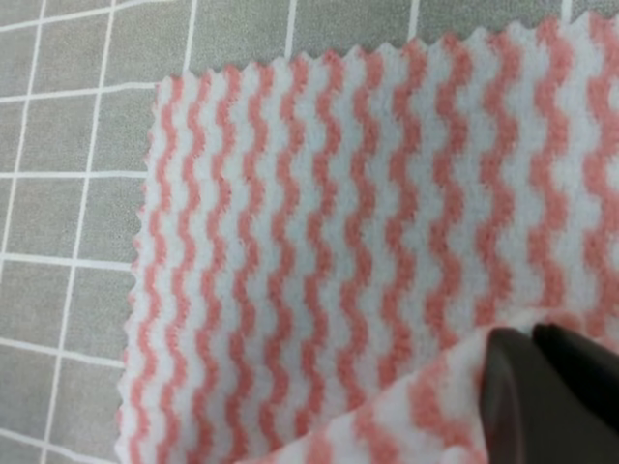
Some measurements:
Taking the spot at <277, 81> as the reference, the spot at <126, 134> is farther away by 0.034 m.
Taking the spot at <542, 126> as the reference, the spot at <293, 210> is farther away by 0.031 m.
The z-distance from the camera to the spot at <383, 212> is 0.192 m.
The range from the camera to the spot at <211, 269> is 0.219 m.
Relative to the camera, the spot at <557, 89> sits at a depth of 0.174 m.
